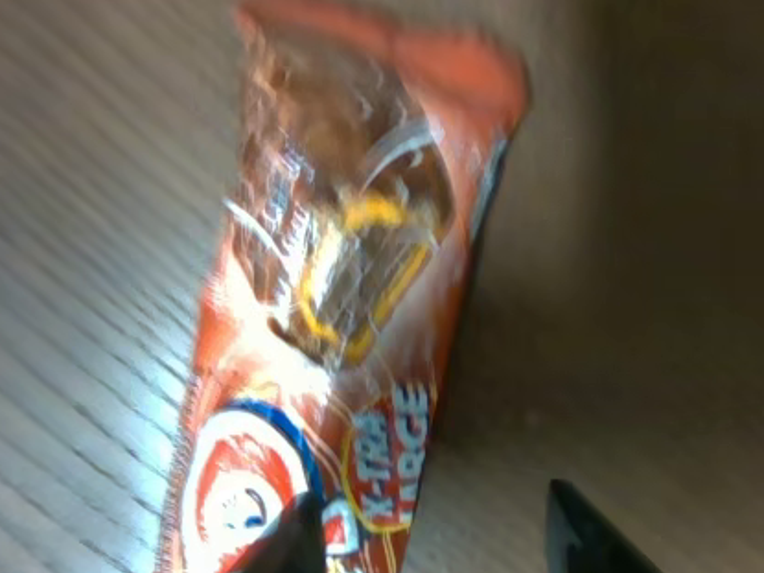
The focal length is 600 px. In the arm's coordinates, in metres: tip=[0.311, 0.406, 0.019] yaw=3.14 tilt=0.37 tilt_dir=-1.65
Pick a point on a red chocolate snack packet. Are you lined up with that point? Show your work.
Red chocolate snack packet: at (382, 109)
Where the gripper would land: (417, 519)
Gap right in the picture: about -0.006 m
Gap up in the picture: about 0.069 m
Picture right, in the arm's axes = (cos(yaw), sin(yaw)) = (cos(3.14), sin(3.14)) = (-1.000, 0.002)
Picture up, in the arm's axes = (-sin(yaw), cos(yaw)) = (-0.002, -1.000)
Move = gap right * picture right + gap up * picture up = -0.006 * (-1.000, 0.002) + 0.069 * (-0.002, -1.000) = (0.006, -0.069) m
Target = tip + move = (0.311, 0.406) + (0.006, -0.069) = (0.317, 0.337) m
Length of the move = sqrt(0.006^2 + (-0.069)^2) = 0.069 m
Lined up (within 0.02 m)? 0.069 >= 0.02, so no
